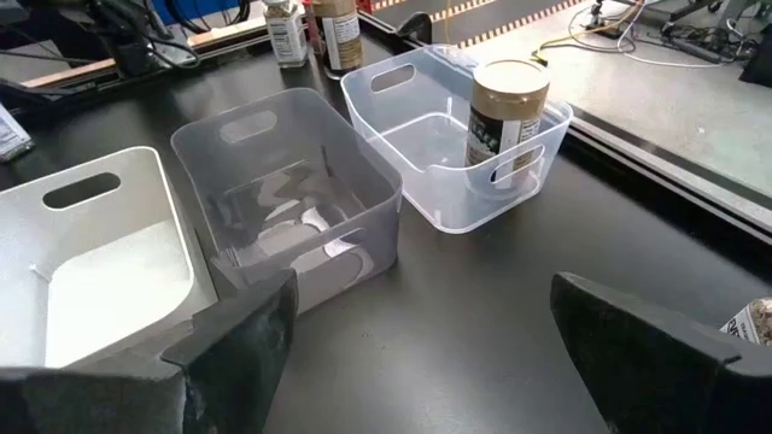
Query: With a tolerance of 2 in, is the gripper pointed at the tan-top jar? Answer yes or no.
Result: No.
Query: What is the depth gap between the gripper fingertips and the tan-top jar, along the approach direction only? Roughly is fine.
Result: 8 in.
